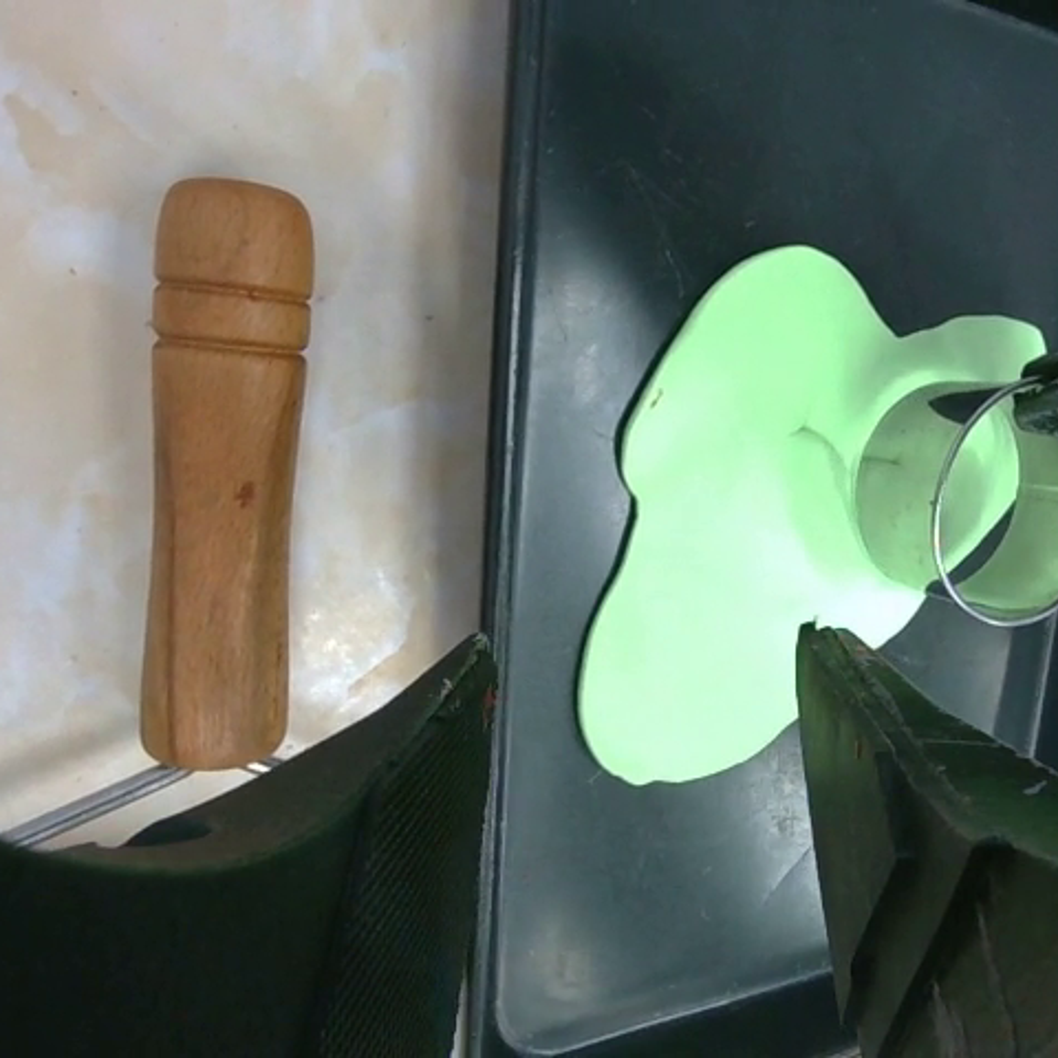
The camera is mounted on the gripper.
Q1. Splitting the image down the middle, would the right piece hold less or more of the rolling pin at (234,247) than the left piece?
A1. Less.

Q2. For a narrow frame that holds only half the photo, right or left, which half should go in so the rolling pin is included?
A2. Left.

